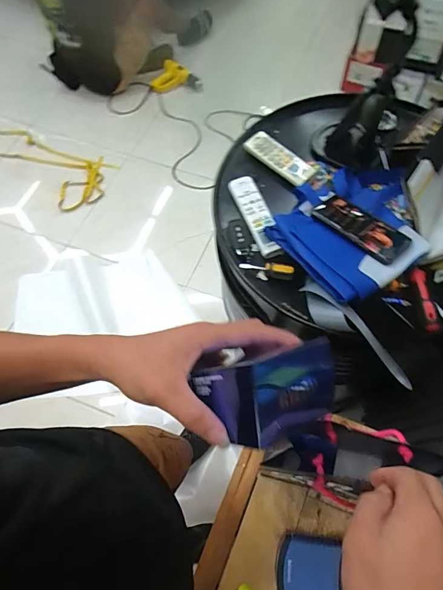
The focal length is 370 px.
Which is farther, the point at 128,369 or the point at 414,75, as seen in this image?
the point at 414,75

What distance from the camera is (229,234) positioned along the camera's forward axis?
0.683m

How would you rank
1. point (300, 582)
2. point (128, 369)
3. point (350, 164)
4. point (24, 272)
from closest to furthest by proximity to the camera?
1. point (128, 369)
2. point (300, 582)
3. point (350, 164)
4. point (24, 272)

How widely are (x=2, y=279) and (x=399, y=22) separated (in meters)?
2.170

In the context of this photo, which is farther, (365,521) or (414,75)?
(414,75)

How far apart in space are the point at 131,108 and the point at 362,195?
188.5 centimetres

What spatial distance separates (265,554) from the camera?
569mm

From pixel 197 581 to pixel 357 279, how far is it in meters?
0.565

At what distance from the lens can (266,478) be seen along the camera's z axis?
0.620 metres

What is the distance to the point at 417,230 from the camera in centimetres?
61.4

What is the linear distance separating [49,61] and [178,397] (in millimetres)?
2718

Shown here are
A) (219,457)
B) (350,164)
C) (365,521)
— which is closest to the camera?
(365,521)

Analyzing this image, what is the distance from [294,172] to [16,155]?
78.76 inches

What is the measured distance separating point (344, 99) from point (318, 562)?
890mm

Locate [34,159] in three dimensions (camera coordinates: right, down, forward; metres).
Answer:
(-1.019, -0.737, 2.195)

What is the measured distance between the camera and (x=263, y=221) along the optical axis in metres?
0.669

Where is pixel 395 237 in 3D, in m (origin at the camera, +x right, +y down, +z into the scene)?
(0.296, -0.097, 0.604)

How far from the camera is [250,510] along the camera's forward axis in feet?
2.005

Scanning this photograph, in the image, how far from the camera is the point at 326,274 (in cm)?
56.7

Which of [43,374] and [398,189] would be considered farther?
[398,189]

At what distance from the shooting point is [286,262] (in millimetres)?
647

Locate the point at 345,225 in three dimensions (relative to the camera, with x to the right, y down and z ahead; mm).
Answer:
(215, -119, 623)

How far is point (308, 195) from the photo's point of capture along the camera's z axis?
69.5cm
